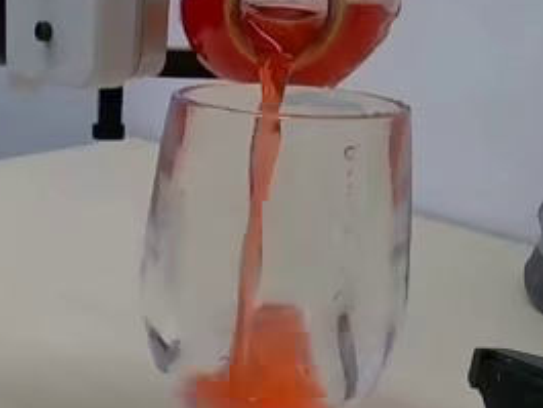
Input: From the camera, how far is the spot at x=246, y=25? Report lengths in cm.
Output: In this image, the depth of the spot at x=246, y=25 is roughly 23.5 cm.
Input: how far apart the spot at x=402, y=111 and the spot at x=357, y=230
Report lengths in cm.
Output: Straight-line distance, the spot at x=402, y=111 to the spot at x=357, y=230: 2.9 cm.
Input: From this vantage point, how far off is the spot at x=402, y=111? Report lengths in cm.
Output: The range from the camera to the spot at x=402, y=111 is 19.5 cm.
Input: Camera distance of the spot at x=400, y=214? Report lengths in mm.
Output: From the viewpoint of this photo, the spot at x=400, y=214 is 202 mm away.
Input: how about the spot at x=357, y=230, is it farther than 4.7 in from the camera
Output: yes
